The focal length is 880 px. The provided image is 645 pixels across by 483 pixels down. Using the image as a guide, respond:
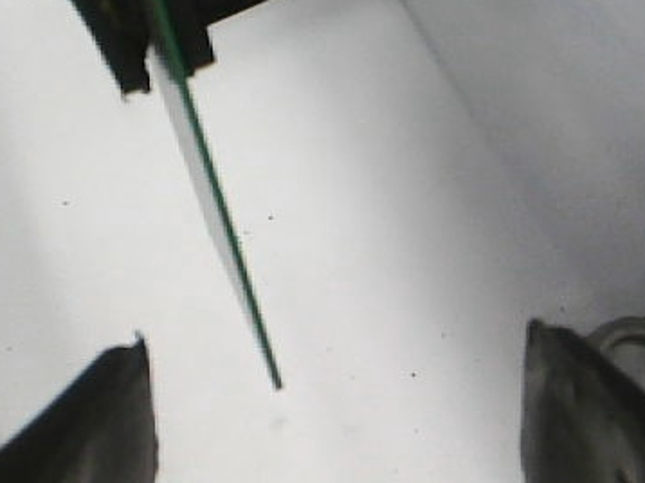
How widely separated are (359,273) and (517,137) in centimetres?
9.4

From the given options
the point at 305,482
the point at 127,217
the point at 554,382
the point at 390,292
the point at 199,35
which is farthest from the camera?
the point at 127,217

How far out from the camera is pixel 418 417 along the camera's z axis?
346 millimetres

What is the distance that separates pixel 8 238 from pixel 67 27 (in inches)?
4.61

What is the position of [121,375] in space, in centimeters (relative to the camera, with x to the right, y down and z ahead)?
(-2.3, 1.5, 10.3)

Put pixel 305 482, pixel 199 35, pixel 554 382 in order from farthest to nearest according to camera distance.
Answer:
pixel 305 482
pixel 199 35
pixel 554 382

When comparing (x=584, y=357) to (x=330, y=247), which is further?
(x=330, y=247)

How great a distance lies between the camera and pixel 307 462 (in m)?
0.344

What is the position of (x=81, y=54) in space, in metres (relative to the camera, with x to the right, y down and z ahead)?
(-0.120, -0.093, 0.437)

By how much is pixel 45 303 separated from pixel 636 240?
24.8 cm

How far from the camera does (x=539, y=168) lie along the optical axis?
38.2cm

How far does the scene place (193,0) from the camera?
148 millimetres

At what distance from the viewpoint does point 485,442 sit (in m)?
0.340

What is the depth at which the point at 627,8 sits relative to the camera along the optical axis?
41.1 cm

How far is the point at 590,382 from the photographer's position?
98 mm

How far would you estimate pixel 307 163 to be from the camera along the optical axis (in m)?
0.397

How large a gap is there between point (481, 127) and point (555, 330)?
290mm

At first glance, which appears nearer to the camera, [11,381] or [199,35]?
[199,35]

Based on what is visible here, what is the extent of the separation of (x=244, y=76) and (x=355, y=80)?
0.054 metres

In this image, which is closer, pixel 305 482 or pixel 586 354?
pixel 586 354

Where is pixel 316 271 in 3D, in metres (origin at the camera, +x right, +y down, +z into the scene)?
(-0.003, 0.012, 0.375)

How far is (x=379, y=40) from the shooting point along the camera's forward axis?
420 millimetres

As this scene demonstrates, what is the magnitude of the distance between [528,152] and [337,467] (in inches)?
6.12
